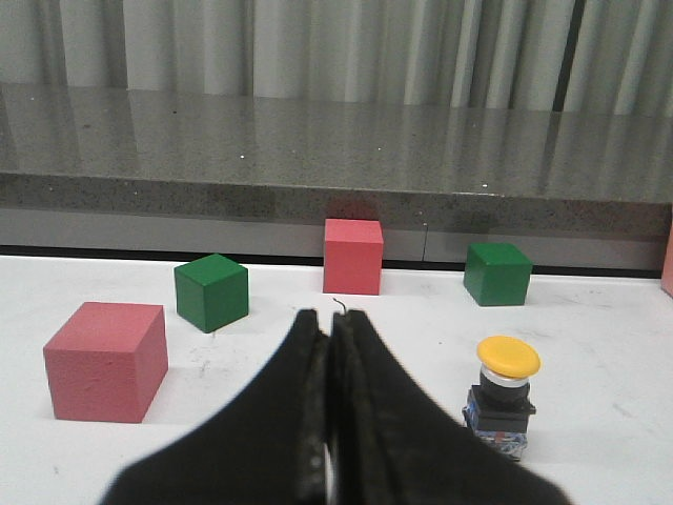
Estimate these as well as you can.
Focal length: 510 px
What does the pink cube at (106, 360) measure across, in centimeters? 8.7
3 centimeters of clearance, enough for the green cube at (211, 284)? No
